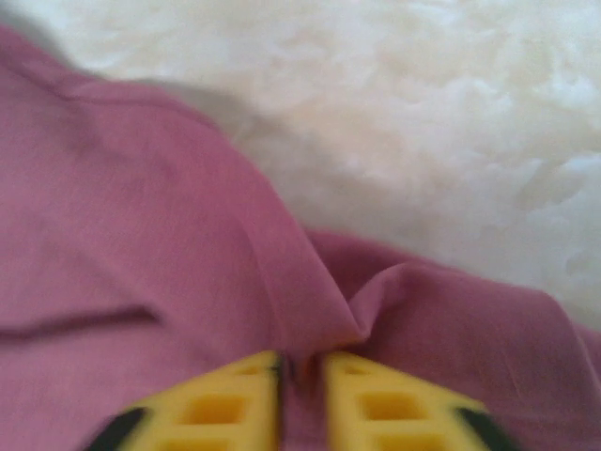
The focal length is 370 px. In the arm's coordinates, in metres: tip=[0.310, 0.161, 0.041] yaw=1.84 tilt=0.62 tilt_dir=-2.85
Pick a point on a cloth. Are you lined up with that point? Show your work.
Cloth: at (157, 265)
Going straight down, the gripper lands at: (303, 361)
Error right in the image ≈ -0.050 m
Error up in the image ≈ 0.028 m
Image right, in the arm's axes = (cos(yaw), sin(yaw)) = (cos(1.84), sin(1.84)) = (-0.266, 0.964)
Image up, in the arm's axes = (-sin(yaw), cos(yaw)) = (-0.964, -0.266)
Move = error right × image right + error up × image up = -0.050 × (-0.266, 0.964) + 0.028 × (-0.964, -0.266) = (-0.014, -0.056) m
Goal = tip + move = (0.310, 0.161) + (-0.014, -0.056) = (0.296, 0.105) m
Distance to move = √((-0.014)² + (-0.056)²) = 0.058 m
Lined up (within 0.02 m)? 0.058 ≥ 0.02, so no
